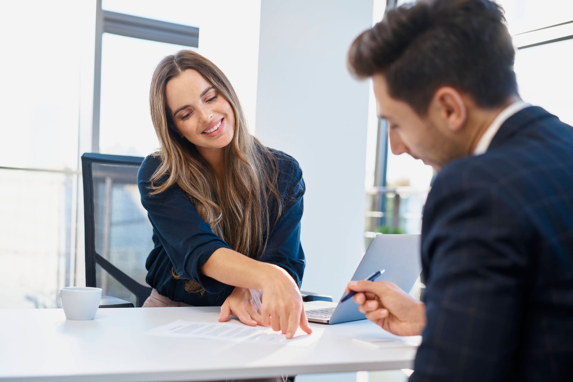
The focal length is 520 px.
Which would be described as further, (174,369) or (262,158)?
(262,158)

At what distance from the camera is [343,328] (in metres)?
1.27

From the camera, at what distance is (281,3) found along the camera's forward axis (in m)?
2.80

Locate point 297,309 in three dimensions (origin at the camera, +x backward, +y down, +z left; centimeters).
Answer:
(-115, 26, -2)

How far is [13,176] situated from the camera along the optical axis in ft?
10.0

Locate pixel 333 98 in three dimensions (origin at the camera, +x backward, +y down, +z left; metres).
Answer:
(-2.98, -0.53, -0.27)

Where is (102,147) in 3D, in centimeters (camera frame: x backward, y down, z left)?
(-329, -28, 117)

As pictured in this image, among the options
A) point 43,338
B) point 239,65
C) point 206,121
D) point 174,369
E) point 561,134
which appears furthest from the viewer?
point 239,65

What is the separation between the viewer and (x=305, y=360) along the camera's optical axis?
3.13ft

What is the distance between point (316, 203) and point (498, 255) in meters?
2.41

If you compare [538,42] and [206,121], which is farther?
[538,42]

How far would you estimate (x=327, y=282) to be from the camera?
9.87 feet

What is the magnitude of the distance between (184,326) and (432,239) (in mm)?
754

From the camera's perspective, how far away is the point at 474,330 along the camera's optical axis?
1.82ft

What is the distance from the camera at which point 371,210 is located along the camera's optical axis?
4.65 m

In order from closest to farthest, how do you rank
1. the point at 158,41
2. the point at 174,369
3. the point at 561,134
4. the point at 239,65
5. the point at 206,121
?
the point at 561,134
the point at 174,369
the point at 206,121
the point at 239,65
the point at 158,41

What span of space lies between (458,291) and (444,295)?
20 millimetres

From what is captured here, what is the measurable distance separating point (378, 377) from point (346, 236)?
876 mm

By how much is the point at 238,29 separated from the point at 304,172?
35.2 inches

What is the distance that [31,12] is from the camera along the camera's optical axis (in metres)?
3.07

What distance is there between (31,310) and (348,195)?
2003 mm

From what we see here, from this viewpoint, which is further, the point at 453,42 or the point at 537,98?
the point at 537,98

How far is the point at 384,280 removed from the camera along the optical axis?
1.28m
